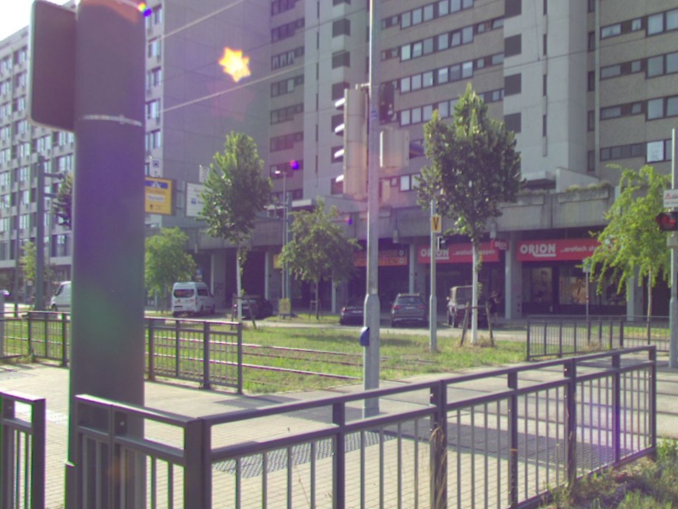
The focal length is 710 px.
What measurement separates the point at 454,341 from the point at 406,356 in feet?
8.36

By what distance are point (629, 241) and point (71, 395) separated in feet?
80.6

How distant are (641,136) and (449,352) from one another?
116 feet

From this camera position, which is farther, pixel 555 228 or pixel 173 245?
pixel 173 245

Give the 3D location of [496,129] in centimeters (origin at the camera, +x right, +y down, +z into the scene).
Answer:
(402, -307, 1784)

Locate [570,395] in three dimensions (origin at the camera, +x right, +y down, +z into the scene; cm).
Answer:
(322, 190, 956)

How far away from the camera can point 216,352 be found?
674 inches

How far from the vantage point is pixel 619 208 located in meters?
27.6

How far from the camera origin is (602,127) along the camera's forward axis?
157 ft

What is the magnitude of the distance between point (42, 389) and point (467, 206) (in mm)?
11212

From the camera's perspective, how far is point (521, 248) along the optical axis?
38974 millimetres

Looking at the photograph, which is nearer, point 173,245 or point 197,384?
point 197,384

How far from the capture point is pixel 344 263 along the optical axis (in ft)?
139

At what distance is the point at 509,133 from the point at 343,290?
32874 millimetres

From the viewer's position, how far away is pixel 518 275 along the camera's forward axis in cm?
3995

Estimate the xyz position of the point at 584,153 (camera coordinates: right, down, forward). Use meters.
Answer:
(17.35, -6.92, 48.82)

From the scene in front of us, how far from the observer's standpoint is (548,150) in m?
48.1

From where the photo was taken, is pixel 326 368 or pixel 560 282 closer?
pixel 326 368

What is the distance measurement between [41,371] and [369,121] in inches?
328

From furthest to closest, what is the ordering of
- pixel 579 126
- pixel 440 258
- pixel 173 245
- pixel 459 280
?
pixel 459 280
pixel 173 245
pixel 579 126
pixel 440 258

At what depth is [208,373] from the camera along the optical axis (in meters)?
13.0

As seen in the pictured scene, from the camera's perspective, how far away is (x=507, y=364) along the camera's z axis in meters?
14.0

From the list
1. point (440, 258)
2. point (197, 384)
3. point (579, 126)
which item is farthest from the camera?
point (579, 126)
